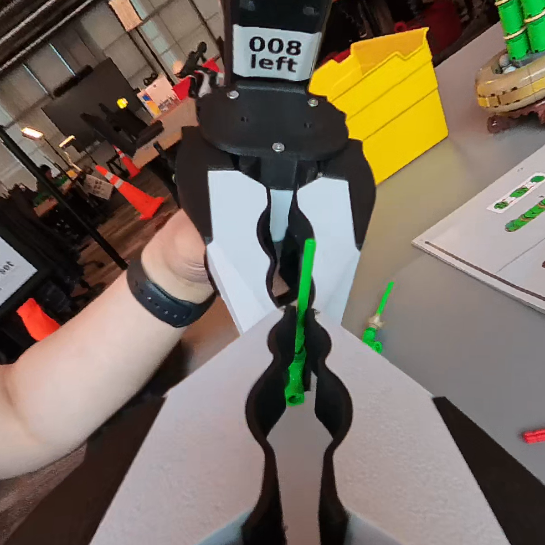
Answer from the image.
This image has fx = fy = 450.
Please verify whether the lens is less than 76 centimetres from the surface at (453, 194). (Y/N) Y
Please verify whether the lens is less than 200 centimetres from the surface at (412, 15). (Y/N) N
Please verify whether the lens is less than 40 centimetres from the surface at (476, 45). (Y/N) N
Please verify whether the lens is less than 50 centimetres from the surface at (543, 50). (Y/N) Y
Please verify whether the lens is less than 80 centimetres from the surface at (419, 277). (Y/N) Y
